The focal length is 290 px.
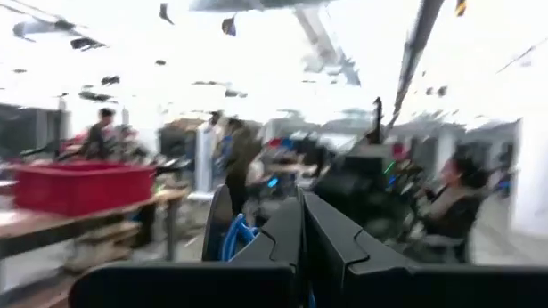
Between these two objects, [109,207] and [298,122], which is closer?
[109,207]

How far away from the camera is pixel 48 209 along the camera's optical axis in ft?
4.366

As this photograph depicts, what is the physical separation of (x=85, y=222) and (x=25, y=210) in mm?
817

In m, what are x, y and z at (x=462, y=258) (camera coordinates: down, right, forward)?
(0.755, 1.362, 2.039)

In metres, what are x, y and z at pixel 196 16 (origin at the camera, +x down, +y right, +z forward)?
(-1.447, -0.814, 3.043)

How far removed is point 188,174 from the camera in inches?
171.68

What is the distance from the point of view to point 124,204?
1.571 metres

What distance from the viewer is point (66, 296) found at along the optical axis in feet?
5.154

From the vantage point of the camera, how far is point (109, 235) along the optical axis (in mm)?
2127

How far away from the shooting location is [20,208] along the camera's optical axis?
53.83 inches

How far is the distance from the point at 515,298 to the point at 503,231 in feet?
20.448

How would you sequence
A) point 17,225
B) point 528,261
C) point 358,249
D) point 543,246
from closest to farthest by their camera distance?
point 358,249 < point 17,225 < point 528,261 < point 543,246

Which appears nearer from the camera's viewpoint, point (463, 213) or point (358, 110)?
point (463, 213)

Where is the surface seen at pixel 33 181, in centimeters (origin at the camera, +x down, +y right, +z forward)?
(12.8, -113.0, 134.7)

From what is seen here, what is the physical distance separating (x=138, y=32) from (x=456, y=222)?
149.84 inches

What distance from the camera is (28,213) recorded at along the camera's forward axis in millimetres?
1311

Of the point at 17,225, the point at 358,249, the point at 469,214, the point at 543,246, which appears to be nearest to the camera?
the point at 358,249

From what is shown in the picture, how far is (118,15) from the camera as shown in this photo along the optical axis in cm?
320.7

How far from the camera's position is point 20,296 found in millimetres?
1522

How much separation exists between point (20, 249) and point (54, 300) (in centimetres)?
41.4

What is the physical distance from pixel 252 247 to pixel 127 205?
1743 mm

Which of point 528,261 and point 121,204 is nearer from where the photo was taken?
point 121,204

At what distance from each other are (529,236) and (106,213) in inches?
236.91
